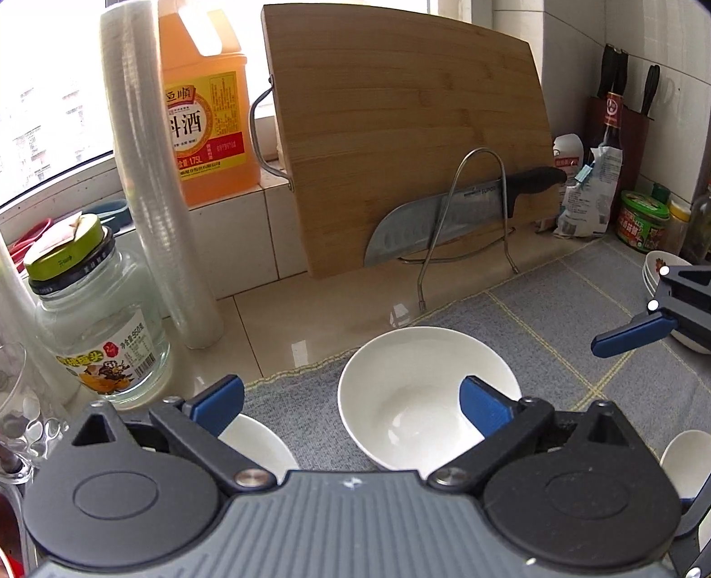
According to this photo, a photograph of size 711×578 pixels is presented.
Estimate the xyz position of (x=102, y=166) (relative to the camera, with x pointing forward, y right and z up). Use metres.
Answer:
(0.309, -0.310, 0.153)

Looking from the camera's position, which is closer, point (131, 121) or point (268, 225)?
point (131, 121)

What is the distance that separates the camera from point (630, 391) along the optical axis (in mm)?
229

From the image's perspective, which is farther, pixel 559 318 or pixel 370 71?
pixel 559 318

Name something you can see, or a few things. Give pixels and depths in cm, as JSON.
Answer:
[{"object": "bowl", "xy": [424, 402], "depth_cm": 23.6}]

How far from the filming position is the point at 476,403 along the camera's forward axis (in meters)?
0.120

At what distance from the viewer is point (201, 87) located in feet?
0.780

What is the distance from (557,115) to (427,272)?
1.286ft

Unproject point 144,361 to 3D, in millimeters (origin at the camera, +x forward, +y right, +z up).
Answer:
(233, -172, -59)

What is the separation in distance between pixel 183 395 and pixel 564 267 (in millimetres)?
461

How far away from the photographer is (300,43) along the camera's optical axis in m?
0.229

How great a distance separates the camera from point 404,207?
288 millimetres

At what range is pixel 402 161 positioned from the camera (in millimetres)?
287

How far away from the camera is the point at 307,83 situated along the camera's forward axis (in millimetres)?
240

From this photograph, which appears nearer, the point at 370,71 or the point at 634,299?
the point at 370,71

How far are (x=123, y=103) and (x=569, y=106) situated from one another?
2.093 ft

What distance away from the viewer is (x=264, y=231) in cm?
34.0

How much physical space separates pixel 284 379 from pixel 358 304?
0.116 meters
